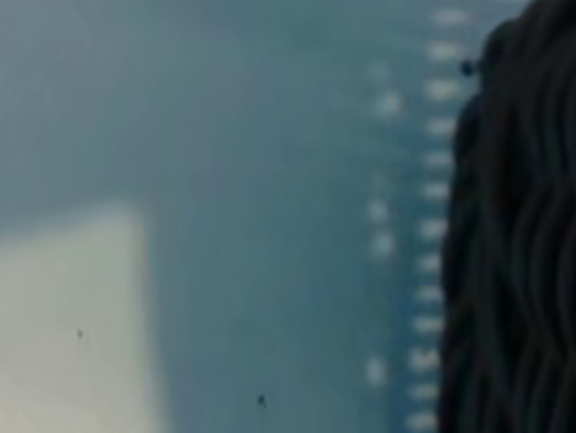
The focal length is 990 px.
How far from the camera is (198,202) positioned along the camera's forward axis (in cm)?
18.1

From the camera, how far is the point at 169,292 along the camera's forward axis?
183mm

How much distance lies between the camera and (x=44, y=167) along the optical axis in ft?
0.558

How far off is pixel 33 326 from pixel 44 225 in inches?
0.73

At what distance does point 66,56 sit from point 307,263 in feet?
0.197

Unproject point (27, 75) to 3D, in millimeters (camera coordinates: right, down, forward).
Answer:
(-44, -24, 165)

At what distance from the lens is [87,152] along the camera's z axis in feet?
0.564

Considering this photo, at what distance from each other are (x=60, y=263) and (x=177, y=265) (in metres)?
0.021

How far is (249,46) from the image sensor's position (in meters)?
0.178

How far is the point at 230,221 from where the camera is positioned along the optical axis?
184 mm

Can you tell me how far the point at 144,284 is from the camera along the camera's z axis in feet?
0.594

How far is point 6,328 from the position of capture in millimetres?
174

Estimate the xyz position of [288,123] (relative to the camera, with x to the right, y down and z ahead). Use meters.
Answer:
(0.000, -0.017, 0.184)

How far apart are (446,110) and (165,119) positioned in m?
0.056

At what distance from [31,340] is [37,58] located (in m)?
0.050

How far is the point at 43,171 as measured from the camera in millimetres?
170

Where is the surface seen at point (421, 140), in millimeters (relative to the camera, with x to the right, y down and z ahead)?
(26, -15, 194)

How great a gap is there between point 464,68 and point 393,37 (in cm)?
1.7
